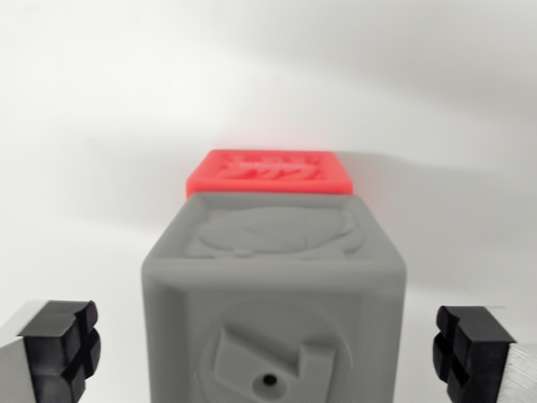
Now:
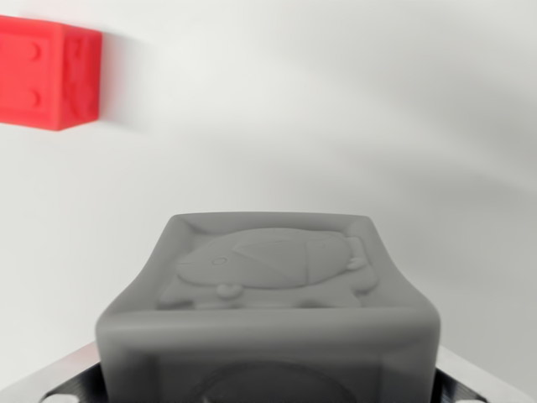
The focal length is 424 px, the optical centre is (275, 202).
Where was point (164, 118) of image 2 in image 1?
[422, 248]
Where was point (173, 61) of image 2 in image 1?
[434, 173]
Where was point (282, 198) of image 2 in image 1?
out of view
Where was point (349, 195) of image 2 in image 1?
out of view
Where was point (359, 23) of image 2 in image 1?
out of view
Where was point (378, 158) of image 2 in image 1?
out of view
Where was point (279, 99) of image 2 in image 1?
out of view
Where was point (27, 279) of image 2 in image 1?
out of view
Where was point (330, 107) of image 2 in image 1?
out of view
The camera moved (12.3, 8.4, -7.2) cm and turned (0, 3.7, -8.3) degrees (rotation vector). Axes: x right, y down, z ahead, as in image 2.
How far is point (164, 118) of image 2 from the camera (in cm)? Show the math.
Match in image 1: (422, 248)
Lens distortion: small
Corrected for the turn = (422, 248) rotated by (0, -3.7, 8.3) degrees = (384, 265)
Shift in x = 384 − 164 = 220 px
Pixels from centre = 384 − 275 = 109 px
Depth = (focal length × move right − pixels from centre × move ahead) / shift = (424 × 12.3 − 109 × (-7.2)) / 220 = (5215.2 − (-784.8)) / 220 = 6000 / 220 = 27.3 cm
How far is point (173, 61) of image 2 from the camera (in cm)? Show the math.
Match in image 1: (434, 173)
Lens distortion: small
Corrected for the turn = (434, 173) rotated by (0, -3.7, 8.3) degrees = (406, 194)
Shift in x = 406 − 173 = 233 px
Pixels from centre = 406 − 275 = 131 px
Depth = (focal length × move right − pixels from centre × move ahead) / shift = (424 × 12.3 − 131 × (-7.2)) / 233 = (5215.2 − (-943.2)) / 233 = 6158.4 / 233 = 26.4 cm
